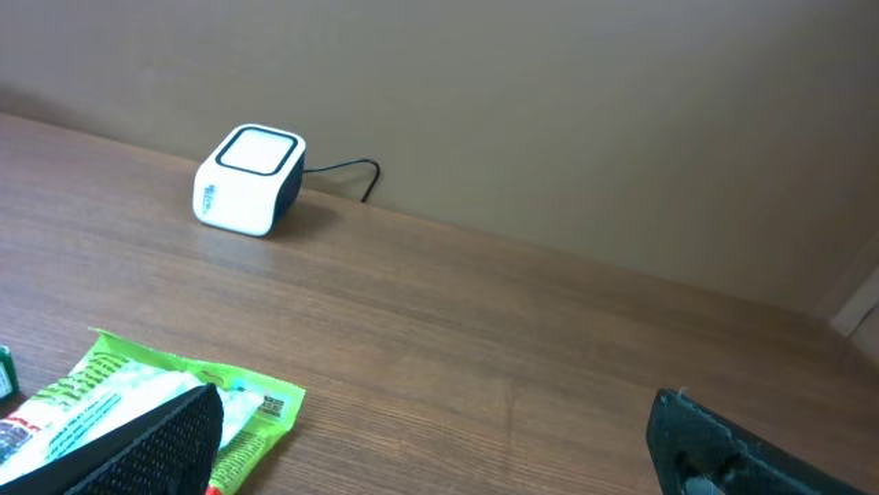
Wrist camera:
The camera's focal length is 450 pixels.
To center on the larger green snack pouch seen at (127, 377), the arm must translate left.
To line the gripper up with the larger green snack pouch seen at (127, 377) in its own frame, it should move 17 cm to the left and 10 cm down.
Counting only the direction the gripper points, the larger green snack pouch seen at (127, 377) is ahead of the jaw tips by 12 cm.
